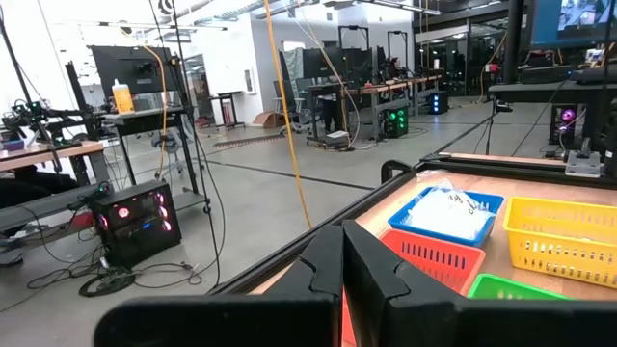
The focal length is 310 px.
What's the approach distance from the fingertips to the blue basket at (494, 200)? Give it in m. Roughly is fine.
That'd be 0.31 m.
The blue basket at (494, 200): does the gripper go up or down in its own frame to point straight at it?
Move the gripper down.
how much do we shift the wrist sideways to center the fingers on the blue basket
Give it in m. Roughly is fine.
Something like 0.25 m to the right.
